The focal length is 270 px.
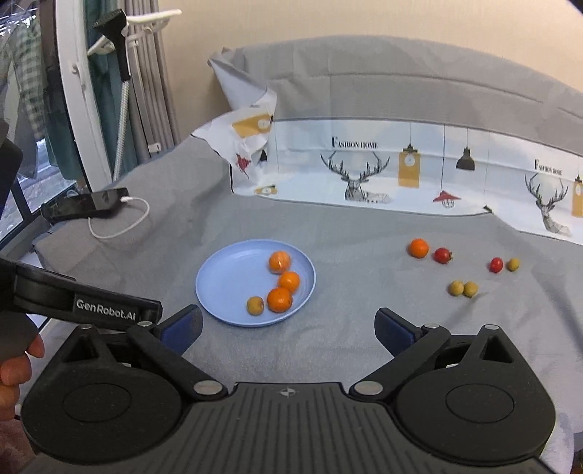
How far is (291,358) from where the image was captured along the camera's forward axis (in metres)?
0.332

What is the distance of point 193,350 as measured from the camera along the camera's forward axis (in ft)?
1.134

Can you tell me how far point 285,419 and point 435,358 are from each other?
0.169 feet

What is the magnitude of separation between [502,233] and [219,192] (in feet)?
2.170

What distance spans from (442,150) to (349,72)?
1.037ft

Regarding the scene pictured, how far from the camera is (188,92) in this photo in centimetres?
93.2

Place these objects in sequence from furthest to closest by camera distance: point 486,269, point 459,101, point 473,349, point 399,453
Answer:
point 459,101 → point 486,269 → point 473,349 → point 399,453

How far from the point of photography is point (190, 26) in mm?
753

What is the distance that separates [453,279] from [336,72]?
1.889 feet

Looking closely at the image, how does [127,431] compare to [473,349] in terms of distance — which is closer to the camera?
[127,431]

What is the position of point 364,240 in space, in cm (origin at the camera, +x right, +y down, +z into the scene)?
(14.8, -0.8, 52.4)

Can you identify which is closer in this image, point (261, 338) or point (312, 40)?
point (261, 338)

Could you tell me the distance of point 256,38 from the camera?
73.2 cm

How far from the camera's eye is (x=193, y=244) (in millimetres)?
515

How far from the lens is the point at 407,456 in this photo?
0.035m

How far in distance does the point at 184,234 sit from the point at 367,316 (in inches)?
14.04

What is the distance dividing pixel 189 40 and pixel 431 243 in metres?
1.087

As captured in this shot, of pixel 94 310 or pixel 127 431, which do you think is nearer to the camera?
pixel 127 431

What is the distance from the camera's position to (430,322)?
355mm

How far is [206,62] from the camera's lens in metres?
0.837

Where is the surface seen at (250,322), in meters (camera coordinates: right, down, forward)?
(-0.055, 0.112, 0.378)

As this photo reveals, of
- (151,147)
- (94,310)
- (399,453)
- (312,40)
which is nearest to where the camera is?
(399,453)

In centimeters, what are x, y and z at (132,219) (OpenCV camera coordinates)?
(-25.5, -4.1, 38.9)
